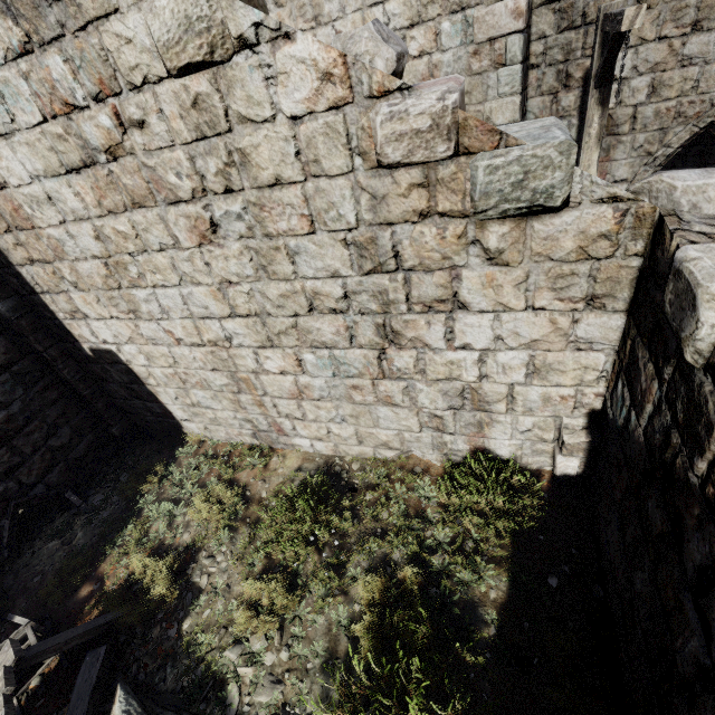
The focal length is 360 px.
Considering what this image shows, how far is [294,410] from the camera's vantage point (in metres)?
5.48

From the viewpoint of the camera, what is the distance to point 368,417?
5.06m

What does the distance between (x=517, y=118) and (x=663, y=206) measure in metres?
4.37

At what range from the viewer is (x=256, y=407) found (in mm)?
5785

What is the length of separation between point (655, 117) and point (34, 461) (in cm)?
1246

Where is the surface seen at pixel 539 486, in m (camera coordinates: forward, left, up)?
(4.30, -2.18, -1.55)

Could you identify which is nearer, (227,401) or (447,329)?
(447,329)

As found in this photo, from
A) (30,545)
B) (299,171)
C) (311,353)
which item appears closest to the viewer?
(299,171)

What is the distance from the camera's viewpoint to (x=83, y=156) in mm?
3791

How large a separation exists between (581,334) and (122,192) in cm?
499

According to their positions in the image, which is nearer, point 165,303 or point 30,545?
point 165,303

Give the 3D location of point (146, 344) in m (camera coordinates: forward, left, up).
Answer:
(5.59, 3.30, 0.20)

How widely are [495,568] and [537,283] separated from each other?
3.11 metres

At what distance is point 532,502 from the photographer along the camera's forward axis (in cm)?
425

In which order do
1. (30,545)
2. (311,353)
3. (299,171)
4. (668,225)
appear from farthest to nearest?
(30,545), (311,353), (299,171), (668,225)

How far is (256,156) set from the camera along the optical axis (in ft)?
10.6

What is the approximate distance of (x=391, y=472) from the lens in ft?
17.6

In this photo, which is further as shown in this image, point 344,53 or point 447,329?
point 447,329

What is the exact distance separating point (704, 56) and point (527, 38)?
2.61 metres

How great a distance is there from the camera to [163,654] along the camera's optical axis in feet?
13.8

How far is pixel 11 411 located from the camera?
6125mm

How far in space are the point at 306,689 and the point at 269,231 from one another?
4.62 m

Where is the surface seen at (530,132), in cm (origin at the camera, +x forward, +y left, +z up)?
(283, -137, 178)
